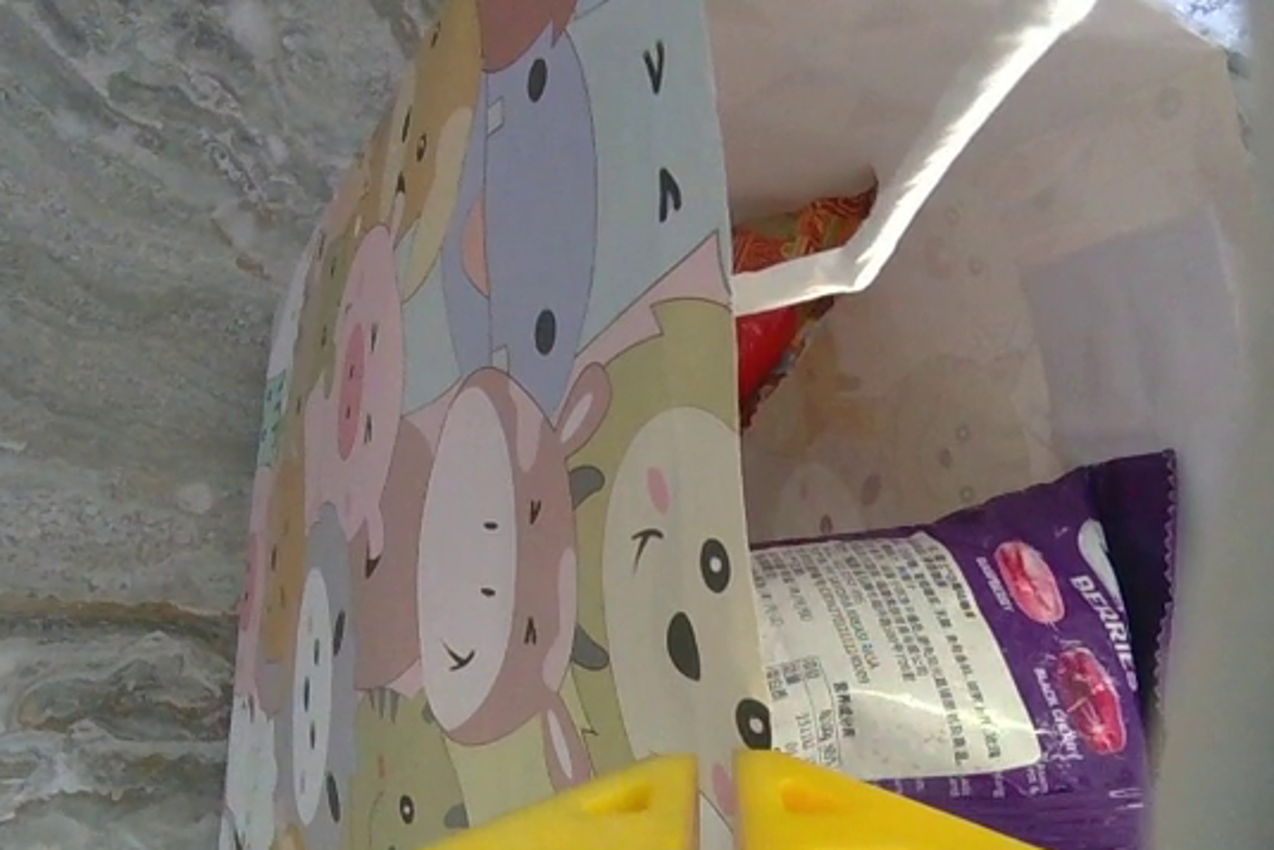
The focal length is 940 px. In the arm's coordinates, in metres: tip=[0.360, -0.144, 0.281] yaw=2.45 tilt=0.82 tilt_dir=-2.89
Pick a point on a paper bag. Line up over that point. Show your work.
Paper bag: pixel (498, 603)
Where the gripper would land: (574, 760)
Error right in the picture ≈ -0.006 m
Error up in the picture ≈ 0.021 m
Picture right, in the arm's axes = (cos(yaw), sin(yaw)) = (cos(2.45), sin(2.45)) = (-0.770, 0.638)
Picture up, in the arm's axes = (-sin(yaw), cos(yaw)) = (-0.638, -0.770)
Move = error right * picture right + error up * picture up = -0.006 * (-0.770, 0.638) + 0.021 * (-0.638, -0.770) = (-0.009, -0.020) m
Target = tip + move = (0.360, -0.144) + (-0.009, -0.020) = (0.351, -0.164) m
Length of the move = sqrt((-0.009)^2 + (-0.020)^2) = 0.022 m
Lined up before moving (within 0.02 m)? 0.022 >= 0.02, so no
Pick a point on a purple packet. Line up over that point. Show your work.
Purple packet: pixel (958, 660)
Where the gripper would land: (574, 760)
Error right in the picture ≈ 0.066 m
Error up in the picture ≈ 0.012 m
Picture right, in the arm's axes = (cos(yaw), sin(yaw)) = (cos(2.45), sin(2.45)) = (-0.770, 0.638)
Picture up, in the arm's axes = (-sin(yaw), cos(yaw)) = (-0.638, -0.770)
Move = error right * picture right + error up * picture up = 0.066 * (-0.770, 0.638) + 0.012 * (-0.638, -0.770) = (-0.058, 0.033) m
Target = tip + move = (0.360, -0.144) + (-0.058, 0.033) = (0.302, -0.111) m
Length of the move = sqrt((-0.058)^2 + 0.033^2) = 0.067 m
Lined up before moving (within 0.02 m)? 0.067 >= 0.02, so no
